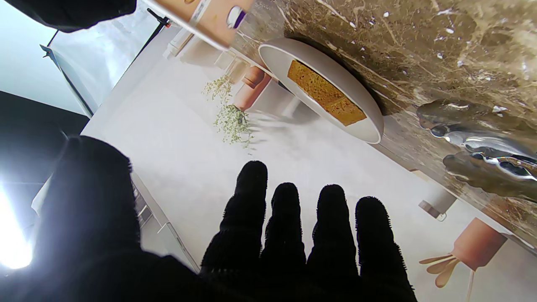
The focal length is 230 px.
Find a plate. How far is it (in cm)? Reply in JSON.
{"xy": [284, 49], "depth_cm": 28.5}
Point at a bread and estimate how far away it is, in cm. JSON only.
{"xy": [314, 84], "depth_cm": 32.4}
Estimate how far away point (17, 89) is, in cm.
303.7
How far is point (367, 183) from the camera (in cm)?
62.1
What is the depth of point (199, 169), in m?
0.82
